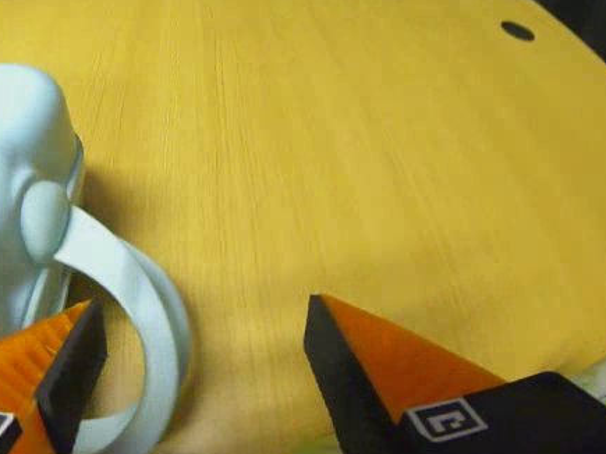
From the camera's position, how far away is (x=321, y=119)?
357 millimetres

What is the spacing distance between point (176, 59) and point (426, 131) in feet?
0.798

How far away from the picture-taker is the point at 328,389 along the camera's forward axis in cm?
13.0

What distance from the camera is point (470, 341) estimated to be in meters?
0.265

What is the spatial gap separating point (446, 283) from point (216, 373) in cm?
15.6

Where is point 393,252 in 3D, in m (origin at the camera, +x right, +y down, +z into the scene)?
(0.061, 0.021, 0.295)

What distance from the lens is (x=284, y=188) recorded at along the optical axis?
0.312 meters

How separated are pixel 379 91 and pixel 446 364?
33.2 centimetres

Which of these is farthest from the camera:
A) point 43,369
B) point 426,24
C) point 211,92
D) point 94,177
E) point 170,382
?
point 426,24

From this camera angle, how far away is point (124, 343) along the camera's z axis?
224mm

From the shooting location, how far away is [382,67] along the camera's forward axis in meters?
0.413

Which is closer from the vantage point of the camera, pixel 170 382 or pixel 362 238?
pixel 170 382

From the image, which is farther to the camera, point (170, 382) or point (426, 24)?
point (426, 24)

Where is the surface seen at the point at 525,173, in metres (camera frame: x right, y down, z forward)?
(0.197, -0.040, 0.356)

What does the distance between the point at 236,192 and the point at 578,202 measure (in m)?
0.298

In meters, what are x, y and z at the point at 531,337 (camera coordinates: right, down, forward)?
(0.158, 0.093, 0.270)

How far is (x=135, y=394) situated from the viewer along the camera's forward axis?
210mm

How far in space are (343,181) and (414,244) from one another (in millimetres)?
73

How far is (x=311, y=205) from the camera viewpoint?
30.7cm

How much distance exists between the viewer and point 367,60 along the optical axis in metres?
0.416

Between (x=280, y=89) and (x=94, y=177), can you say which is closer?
(x=94, y=177)

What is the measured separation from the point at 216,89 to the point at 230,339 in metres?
0.239

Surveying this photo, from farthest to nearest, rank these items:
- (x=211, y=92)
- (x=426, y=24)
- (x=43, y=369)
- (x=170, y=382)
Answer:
(x=426, y=24) → (x=211, y=92) → (x=170, y=382) → (x=43, y=369)
